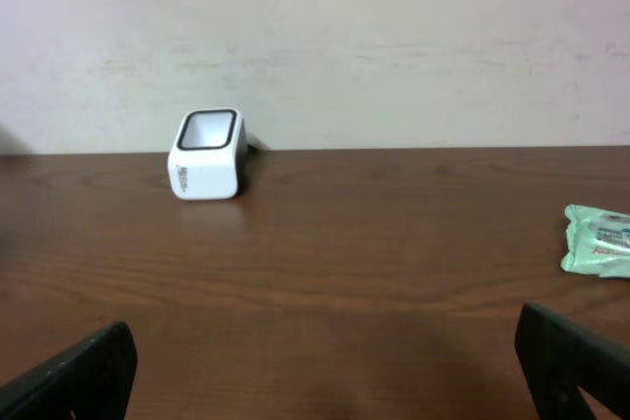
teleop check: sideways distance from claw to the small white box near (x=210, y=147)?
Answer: Left by 5.2 inches
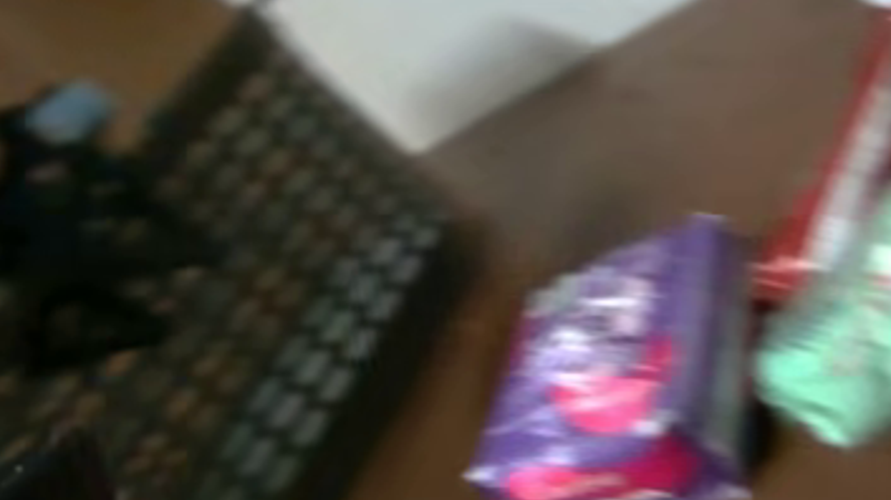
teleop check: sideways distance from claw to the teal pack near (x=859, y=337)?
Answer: Right by 4.8 inches
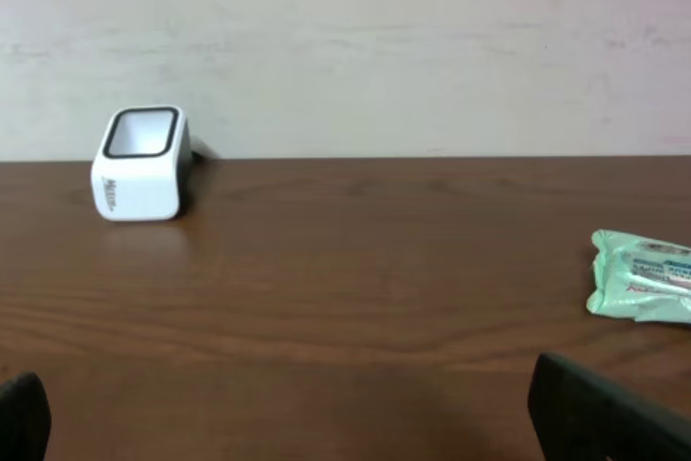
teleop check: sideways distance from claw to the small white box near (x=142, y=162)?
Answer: Left by 5.2 inches
